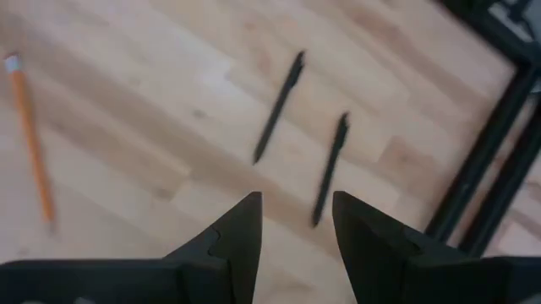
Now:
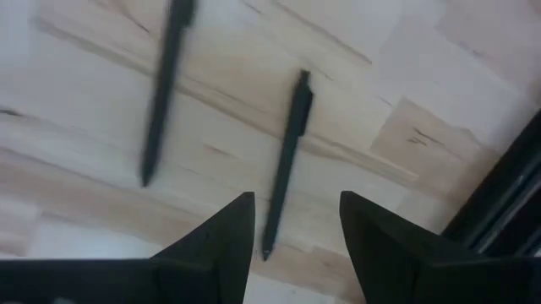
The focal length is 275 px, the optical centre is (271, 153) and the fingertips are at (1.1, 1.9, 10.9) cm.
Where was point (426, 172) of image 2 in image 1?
[411, 182]
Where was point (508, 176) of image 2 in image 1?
[459, 186]
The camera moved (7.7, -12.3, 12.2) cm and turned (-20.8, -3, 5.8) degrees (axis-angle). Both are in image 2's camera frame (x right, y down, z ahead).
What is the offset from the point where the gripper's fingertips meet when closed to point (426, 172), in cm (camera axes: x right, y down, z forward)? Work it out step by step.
In image 1: (411, 182)
Lens distortion: small
Corrected for the turn = (411, 182) rotated by (20.8, 3, -5.8) degrees = (433, 64)
Parallax in y = 64 - 172 = -108 px
Pixels from centre = 64 - 153 = -89 px
Depth = (focal length × move down - pixels from centre × move ahead) / parallax = (275 × (-12.3) - (-89) × 12.2) / (-108) = (-3382.5 - (-1085.8)) / (-108) = -2296.7 / (-108) = 21.3 cm
Right of the camera ≈ 12.2 cm
Down from the camera ≈ 1.5 cm
From the fingertips = (right, down, depth) - fingertips = (12.2, 1.5, 21.3) - (1.1, 1.9, 10.9) = (11.1, -0.4, 10.4) cm
Between the fingers? no
